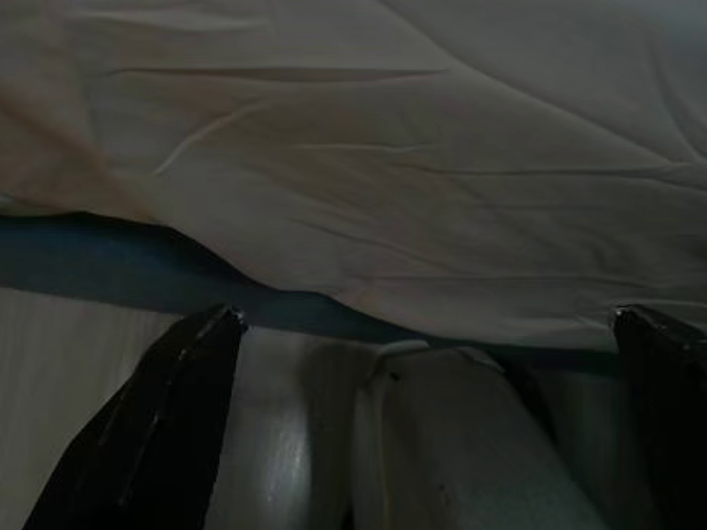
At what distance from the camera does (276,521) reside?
56.5 centimetres

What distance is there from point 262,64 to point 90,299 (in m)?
0.378

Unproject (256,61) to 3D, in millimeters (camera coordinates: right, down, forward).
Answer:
(-28, -58, 176)

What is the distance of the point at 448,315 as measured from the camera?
1.001 ft

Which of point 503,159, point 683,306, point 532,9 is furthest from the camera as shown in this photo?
point 683,306

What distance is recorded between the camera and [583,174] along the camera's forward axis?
0.633ft

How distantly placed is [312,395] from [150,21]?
428 millimetres

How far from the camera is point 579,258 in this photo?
0.791 feet

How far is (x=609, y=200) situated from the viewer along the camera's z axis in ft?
0.660

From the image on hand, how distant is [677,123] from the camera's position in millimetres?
170

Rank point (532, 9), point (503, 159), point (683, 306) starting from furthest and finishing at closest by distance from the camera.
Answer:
point (683, 306) → point (503, 159) → point (532, 9)

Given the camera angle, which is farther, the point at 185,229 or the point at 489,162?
the point at 185,229

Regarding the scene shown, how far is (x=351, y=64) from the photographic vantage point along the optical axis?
17.2 cm

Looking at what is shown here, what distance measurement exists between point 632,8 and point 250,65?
104 mm

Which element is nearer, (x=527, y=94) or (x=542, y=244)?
(x=527, y=94)

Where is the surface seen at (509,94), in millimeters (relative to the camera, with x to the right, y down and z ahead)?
(44, -48, 172)

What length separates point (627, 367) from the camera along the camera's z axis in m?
0.105

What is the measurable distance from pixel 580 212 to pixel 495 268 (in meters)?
0.058

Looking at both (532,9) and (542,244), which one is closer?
(532,9)

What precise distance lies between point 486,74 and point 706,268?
135 millimetres

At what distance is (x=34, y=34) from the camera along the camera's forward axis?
0.180 metres

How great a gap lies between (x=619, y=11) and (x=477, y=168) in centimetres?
6.4

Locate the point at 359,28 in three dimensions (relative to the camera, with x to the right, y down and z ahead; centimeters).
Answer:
(0.2, -6.3, 16.3)
